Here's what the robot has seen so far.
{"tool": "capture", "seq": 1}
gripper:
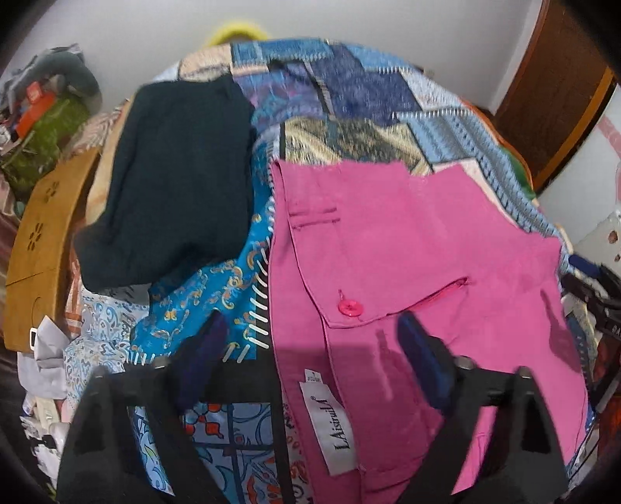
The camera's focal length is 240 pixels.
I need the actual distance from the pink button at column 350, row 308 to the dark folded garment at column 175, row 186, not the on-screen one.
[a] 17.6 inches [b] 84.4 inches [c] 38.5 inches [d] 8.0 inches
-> [d] 8.0 inches
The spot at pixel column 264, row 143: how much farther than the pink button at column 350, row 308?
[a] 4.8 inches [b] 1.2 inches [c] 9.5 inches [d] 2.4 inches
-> [a] 4.8 inches
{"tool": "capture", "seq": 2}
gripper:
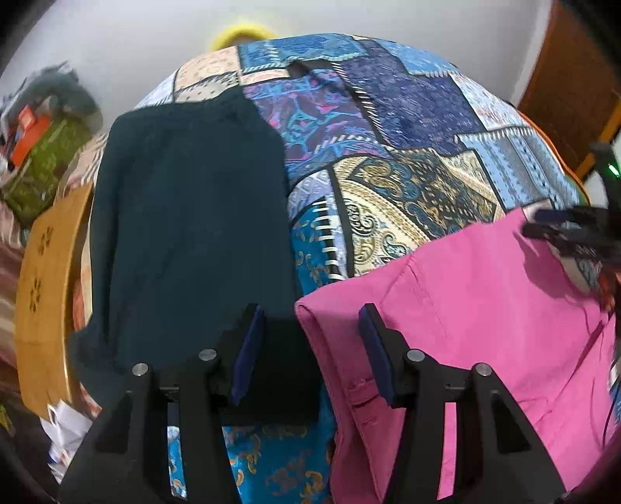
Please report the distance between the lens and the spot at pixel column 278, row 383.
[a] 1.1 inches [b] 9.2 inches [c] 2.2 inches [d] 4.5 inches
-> [d] 4.5 inches
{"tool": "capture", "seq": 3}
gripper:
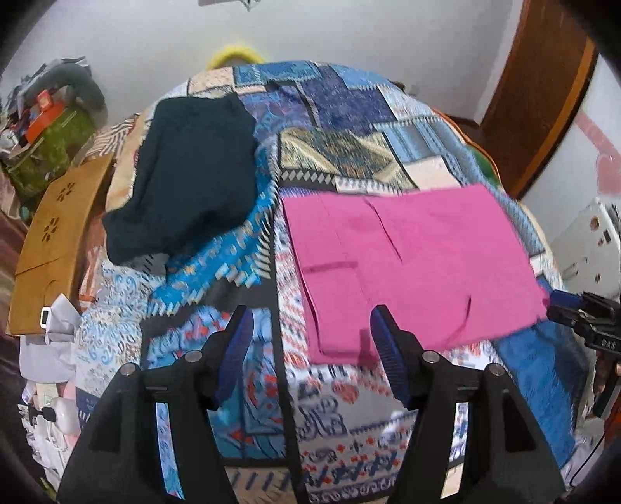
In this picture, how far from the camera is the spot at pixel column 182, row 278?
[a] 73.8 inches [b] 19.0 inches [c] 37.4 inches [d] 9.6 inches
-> [d] 9.6 inches
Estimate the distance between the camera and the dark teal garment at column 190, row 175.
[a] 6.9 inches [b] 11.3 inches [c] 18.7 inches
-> [b] 11.3 inches
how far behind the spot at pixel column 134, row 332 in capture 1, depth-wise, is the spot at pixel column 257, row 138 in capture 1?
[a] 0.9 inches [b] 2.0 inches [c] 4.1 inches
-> [c] 4.1 inches
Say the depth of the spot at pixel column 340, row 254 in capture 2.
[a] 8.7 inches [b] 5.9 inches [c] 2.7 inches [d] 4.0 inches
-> [b] 5.9 inches
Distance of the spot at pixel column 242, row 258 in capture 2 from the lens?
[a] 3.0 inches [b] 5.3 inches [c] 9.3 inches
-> [b] 5.3 inches
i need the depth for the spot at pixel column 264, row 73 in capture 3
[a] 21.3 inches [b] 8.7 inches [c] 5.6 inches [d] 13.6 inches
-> [a] 21.3 inches
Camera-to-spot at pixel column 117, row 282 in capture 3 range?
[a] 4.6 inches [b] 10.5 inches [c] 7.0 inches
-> [b] 10.5 inches
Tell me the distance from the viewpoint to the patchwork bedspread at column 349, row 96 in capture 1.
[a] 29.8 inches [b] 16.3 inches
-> [b] 16.3 inches
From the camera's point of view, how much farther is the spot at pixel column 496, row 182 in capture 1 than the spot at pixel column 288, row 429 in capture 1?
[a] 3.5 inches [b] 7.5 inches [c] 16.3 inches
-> [b] 7.5 inches
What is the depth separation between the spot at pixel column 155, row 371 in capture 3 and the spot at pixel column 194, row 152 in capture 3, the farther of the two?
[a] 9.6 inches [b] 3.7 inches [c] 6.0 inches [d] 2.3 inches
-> [a] 9.6 inches
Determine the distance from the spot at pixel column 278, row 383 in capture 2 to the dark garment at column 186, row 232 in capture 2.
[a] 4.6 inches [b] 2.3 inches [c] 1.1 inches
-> [a] 4.6 inches
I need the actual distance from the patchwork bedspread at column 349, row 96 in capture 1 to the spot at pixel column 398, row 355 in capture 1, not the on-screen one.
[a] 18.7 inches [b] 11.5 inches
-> [a] 18.7 inches
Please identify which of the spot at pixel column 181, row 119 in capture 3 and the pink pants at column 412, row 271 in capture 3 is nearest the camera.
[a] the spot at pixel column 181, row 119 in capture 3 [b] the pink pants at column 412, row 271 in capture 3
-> [b] the pink pants at column 412, row 271 in capture 3
